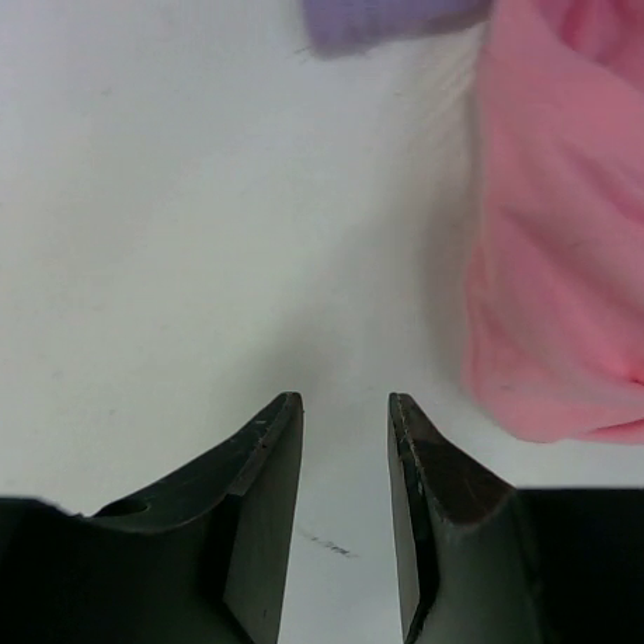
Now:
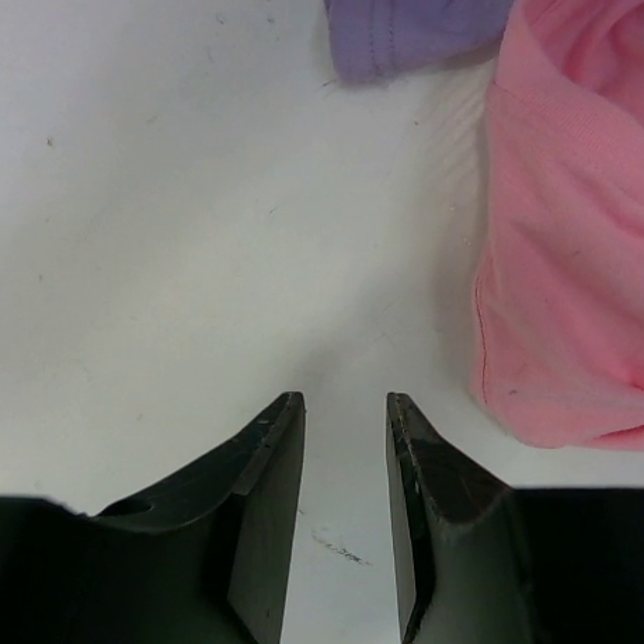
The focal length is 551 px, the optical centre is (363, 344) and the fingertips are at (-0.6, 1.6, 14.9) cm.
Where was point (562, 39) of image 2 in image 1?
[559, 1]
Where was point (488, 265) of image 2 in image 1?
[479, 257]
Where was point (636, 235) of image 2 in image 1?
[640, 222]
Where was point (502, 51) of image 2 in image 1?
[494, 16]
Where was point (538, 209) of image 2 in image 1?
[534, 196]
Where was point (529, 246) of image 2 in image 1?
[524, 236]
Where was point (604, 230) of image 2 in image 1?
[605, 219]
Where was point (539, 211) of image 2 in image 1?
[536, 198]
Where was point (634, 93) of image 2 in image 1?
[639, 62]
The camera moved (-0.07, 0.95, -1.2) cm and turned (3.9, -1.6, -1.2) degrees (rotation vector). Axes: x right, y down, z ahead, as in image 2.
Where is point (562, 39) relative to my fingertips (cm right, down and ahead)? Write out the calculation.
In image 1: (559, 1)
Lens distortion: small
Corrected for the turn = (559, 1) rotated by (-3.9, 1.6, 1.2) degrees = (575, 52)
Shift in x = 575 - 562 = 13 px
Pixels from centre = 575 - 363 = 212 px
Depth = (focal length * move right - pixels from centre * move ahead) / shift = (551 * (-0.07) - 212 * (-1.2)) / 13 = (-38.57 - (-254.4)) / 13 = 215.83 / 13 = 16.6 cm
Right of the camera ≈ 6.1 cm
Down from the camera ≈ -9.4 cm
From the fingertips = (right, down, depth) - fingertips = (6.1, -9.4, 16.6) - (-0.6, 1.6, 14.9) = (6.7, -11.0, 1.7) cm
Between the fingers? no
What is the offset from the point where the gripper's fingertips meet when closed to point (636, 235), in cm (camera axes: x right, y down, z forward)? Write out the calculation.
In image 1: (640, 222)
Lens distortion: small
Corrected for the turn = (640, 222) rotated by (-3.9, 1.6, 1.2) degrees = (658, 265)
Shift in y = 265 - 235 = 30 px
Pixels from centre = 265 - 344 = -79 px
Depth = (focal length * move down - pixels from centre * move ahead) / shift = (551 * 0.95 - (-79) * (-1.2)) / 30 = (523.45 - 94.8) / 30 = 428.65 / 30 = 14.3 cm
Right of the camera = (x - centre x) * depth / focal length = (636 - 363) * 14.3 / 551 = 7.1 cm
Down from the camera = (y - centre y) * depth / focal length = (235 - 344) * 14.3 / 551 = -2.8 cm
From the fingertips = (right, down, depth) - fingertips = (7.1, -2.8, 14.3) - (-0.6, 1.6, 14.9) = (7.7, -4.4, -0.6) cm
Between the fingers? no
